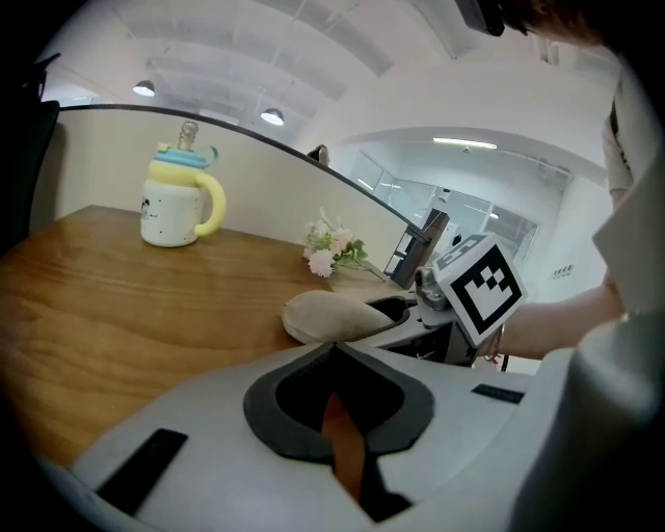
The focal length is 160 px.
1. depth of the point at (426, 248)
1254 millimeters
2. In this image, which is closer: the point at (408, 209) or the point at (273, 240)?
the point at (273, 240)
3. How far away does the point at (301, 129) sit from the point where this was shot?
4083 millimeters
4. Is the camera more than 1000 millimeters away from the point at (368, 197)?
no
5. Is the point at (367, 193) further back in the scene than the point at (322, 350)?
yes
6. I'd like to know the distance between the point at (301, 129) and the point at (367, 193).
5523 millimeters
